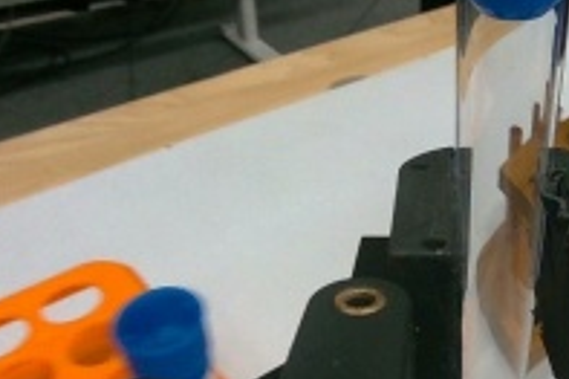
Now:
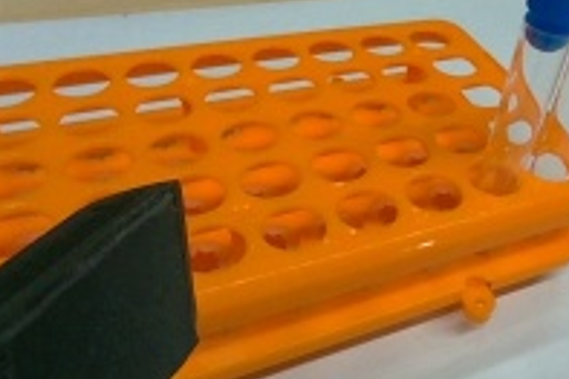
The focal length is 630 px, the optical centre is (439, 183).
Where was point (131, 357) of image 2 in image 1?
on the gripper
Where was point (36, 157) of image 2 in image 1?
out of view
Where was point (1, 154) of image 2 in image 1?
out of view
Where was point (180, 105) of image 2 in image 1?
out of view
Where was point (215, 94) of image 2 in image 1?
out of view
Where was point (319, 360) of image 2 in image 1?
out of view
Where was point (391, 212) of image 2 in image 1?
out of view
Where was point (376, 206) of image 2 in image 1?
out of view
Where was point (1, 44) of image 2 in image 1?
out of view
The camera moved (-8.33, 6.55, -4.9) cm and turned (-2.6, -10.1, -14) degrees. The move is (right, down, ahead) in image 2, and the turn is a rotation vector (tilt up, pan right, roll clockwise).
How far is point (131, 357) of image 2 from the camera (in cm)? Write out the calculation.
Match in image 1: it moves with the camera, so can't triangulate
Estimated depth: about 7.1 cm
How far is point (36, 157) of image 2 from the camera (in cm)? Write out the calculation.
Match in image 1: out of view, so can't triangulate
Estimated depth: about 18.4 cm
